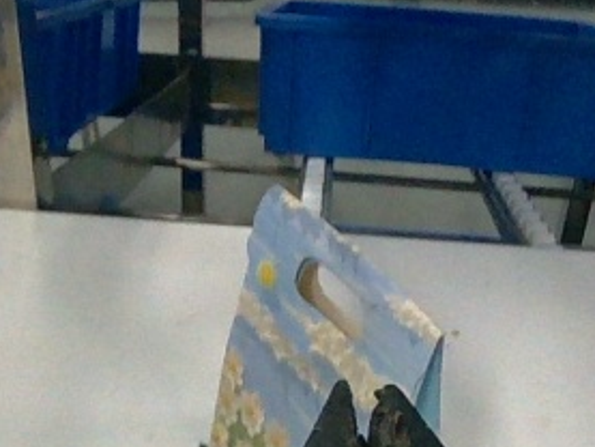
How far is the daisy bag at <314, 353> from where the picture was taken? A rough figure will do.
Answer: Roughly 37 cm
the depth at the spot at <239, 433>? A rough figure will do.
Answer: Roughly 43 cm
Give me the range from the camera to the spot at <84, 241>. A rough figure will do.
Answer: Roughly 64 cm
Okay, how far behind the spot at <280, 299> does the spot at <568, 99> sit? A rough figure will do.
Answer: Roughly 63 cm
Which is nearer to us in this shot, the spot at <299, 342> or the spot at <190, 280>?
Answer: The spot at <299, 342>
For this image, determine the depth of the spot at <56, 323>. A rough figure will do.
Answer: Roughly 56 cm
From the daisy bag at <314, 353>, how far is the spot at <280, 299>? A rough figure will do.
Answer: Roughly 3 cm
